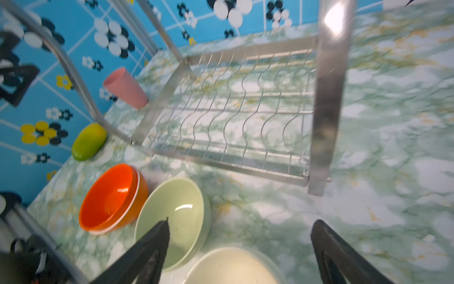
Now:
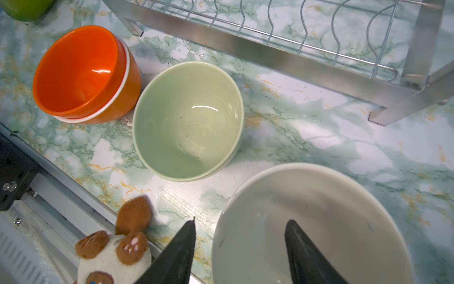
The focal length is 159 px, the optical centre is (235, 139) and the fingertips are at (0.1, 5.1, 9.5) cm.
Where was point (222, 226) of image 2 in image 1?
out of view
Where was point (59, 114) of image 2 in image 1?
[91, 228]
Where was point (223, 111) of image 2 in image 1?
[194, 209]
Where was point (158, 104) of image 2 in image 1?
[153, 211]
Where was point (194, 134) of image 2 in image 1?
[175, 229]
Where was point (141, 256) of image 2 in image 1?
out of view
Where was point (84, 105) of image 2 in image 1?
[108, 219]
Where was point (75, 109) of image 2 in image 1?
[102, 223]
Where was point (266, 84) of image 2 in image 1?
[233, 177]
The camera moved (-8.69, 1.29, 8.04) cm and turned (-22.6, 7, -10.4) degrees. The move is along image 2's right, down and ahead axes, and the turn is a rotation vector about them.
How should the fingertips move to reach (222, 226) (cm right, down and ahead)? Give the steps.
Same point in image 1: out of view, so can't triangulate
Depth ≈ 11.4 cm
Right of the camera ≈ -0.9 cm
Down from the camera ≈ 5.9 cm
Offset = (right, down, depth) - fingertips = (-0.9, 5.9, 11.4) - (0.1, 5.1, 9.5) = (-1.0, 0.8, 1.9) cm
Would closing now pinch that exact spot? maybe
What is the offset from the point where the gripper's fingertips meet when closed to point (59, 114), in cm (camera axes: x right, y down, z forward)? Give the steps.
Same point in image 1: (91, 228)
Lens distortion: small, but non-square pixels can throw off triangulation
Depth ≈ 17.1 cm
Right of the camera ≈ -19.0 cm
Down from the camera ≈ -2.5 cm
Offset = (right, down, depth) - fingertips = (-19.0, -2.5, 17.1) - (0.1, 5.1, 9.5) = (-19.1, -7.6, 7.6) cm
Would closing now pinch that exact spot? no
